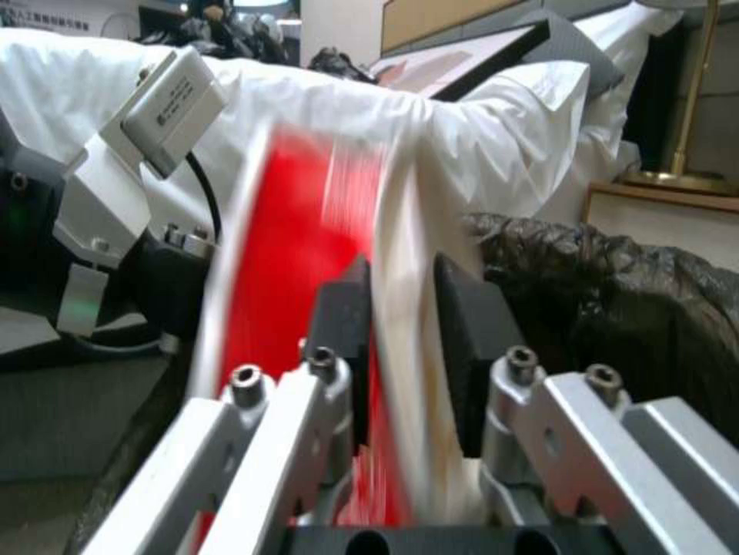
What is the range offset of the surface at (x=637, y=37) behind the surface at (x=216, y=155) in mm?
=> 451 millimetres
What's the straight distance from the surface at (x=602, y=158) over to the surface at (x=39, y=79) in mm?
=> 1099 millimetres
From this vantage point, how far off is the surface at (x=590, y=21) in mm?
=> 1063 millimetres
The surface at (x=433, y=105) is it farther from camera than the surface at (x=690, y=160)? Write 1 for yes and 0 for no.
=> 0
